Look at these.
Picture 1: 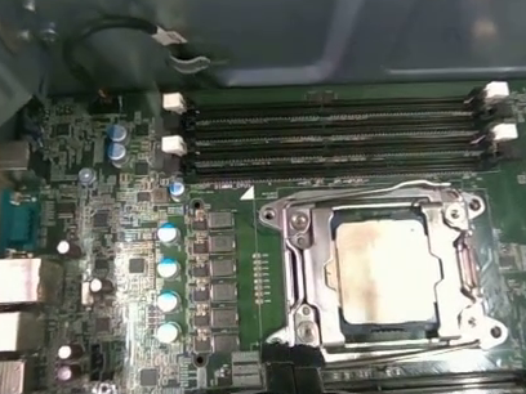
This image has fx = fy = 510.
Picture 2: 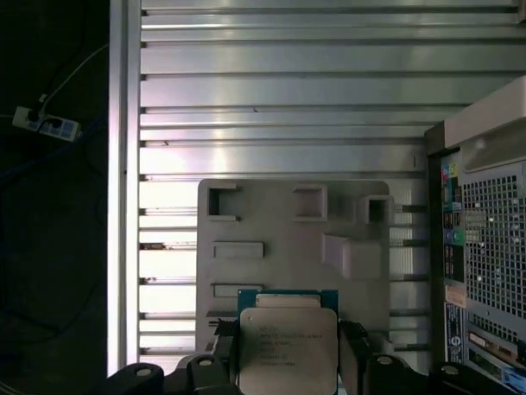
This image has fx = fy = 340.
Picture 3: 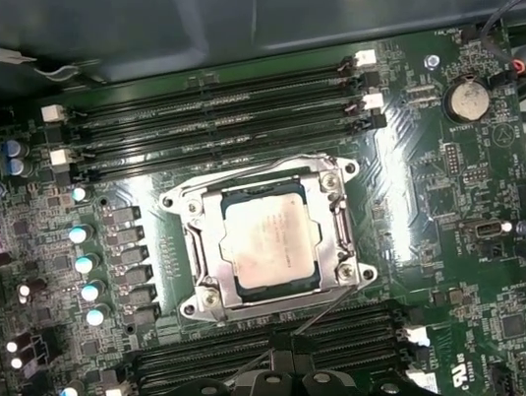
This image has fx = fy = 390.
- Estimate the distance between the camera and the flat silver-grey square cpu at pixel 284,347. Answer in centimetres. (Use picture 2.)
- The distance from the camera to the flat silver-grey square cpu at pixel 284,347 is 14.6 centimetres.
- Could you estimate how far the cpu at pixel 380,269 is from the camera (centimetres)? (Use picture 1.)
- In camera coordinates, the cpu at pixel 380,269 has a depth of 22.0 centimetres.
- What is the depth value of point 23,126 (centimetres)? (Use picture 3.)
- The camera sees point 23,126 at a depth of 19.6 centimetres.
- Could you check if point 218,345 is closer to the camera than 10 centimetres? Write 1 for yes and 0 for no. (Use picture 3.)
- 0
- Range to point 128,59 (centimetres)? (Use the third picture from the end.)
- The picture puts point 128,59 at a depth of 21.6 centimetres.
